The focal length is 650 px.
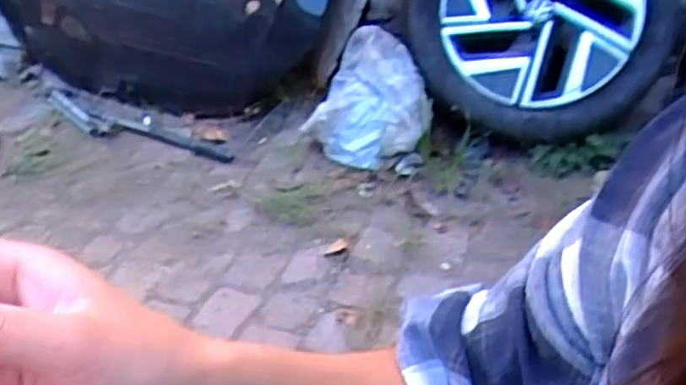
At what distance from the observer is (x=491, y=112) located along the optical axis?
5.256 ft

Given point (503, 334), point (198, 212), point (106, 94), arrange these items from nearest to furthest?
point (503, 334) < point (198, 212) < point (106, 94)

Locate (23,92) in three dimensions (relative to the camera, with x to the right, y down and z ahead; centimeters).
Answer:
(-102.9, -32.4, 210.5)

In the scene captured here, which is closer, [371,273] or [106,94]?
[371,273]

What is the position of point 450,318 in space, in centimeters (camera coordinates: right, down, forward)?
(6.2, 7.3, 37.8)

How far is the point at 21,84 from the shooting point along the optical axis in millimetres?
2133

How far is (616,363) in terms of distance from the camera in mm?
263

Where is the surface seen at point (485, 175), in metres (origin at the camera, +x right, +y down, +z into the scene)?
(0.339, -0.041, 1.561)

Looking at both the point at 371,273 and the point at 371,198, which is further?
the point at 371,198

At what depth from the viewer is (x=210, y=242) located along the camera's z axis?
144.3cm

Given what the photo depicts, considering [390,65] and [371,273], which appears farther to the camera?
[390,65]

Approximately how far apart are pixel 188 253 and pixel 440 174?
0.612 metres

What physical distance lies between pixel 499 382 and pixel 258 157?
144.3 centimetres

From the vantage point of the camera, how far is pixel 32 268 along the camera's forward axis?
0.242m

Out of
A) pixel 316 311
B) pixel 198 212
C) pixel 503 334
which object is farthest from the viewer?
pixel 198 212

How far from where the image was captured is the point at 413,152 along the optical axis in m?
1.574

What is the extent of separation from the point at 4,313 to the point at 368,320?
1.048 metres

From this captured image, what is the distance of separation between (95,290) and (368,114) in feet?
4.595

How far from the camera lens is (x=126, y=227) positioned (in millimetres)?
1500

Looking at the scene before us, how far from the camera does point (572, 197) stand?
1.491 meters

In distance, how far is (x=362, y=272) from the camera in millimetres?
1335

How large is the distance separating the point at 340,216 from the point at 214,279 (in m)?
0.319

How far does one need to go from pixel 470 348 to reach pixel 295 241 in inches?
42.46
